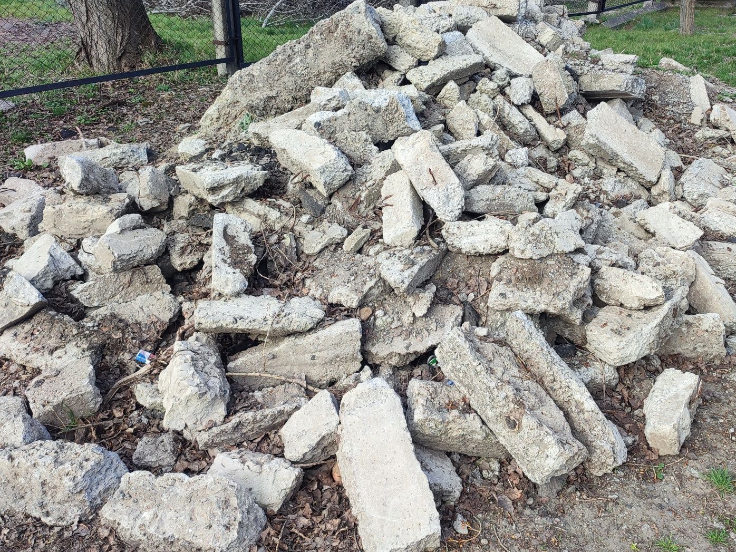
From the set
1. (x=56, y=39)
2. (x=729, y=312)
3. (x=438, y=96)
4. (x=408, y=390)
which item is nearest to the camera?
(x=408, y=390)

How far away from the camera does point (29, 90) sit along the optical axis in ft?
21.7

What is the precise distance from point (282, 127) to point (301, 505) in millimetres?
2753

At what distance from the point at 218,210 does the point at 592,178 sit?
9.57 ft

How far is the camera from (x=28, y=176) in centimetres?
563

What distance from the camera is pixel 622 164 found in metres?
5.27

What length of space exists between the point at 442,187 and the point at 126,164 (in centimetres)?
250

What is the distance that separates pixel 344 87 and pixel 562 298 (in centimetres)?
252

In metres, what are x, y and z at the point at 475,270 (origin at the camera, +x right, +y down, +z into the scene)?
(0.65, -0.03, 4.09)

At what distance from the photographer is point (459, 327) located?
147 inches

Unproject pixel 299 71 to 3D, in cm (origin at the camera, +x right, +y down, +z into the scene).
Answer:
(-55, -165, 547)

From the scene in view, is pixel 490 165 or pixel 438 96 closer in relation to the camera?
pixel 490 165

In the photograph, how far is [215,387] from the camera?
343 centimetres

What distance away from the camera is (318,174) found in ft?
14.0

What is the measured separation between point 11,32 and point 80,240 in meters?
7.06

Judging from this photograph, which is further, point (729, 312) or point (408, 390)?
point (729, 312)

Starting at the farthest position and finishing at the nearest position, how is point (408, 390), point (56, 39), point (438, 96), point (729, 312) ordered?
point (56, 39) > point (438, 96) > point (729, 312) > point (408, 390)

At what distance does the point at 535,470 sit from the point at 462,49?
3.97 meters

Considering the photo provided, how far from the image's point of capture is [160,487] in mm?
3018

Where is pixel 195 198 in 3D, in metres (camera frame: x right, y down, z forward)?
(-1.11, -0.51, 4.47)

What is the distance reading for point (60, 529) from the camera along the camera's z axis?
9.95ft

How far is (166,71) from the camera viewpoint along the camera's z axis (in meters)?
7.73

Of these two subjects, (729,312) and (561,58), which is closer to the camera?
(729,312)
